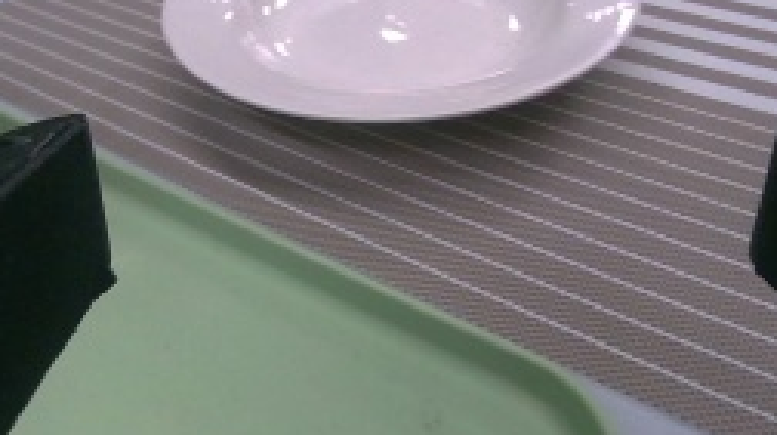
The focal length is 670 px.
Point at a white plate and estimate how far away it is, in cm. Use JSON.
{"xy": [393, 4], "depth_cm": 34.8}
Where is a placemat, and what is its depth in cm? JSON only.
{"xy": [553, 214], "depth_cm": 24.0}
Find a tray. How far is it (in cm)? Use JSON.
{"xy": [260, 390], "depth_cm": 19.1}
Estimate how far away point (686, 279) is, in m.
0.216
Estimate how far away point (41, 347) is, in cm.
6.7
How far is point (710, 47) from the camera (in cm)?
31.5
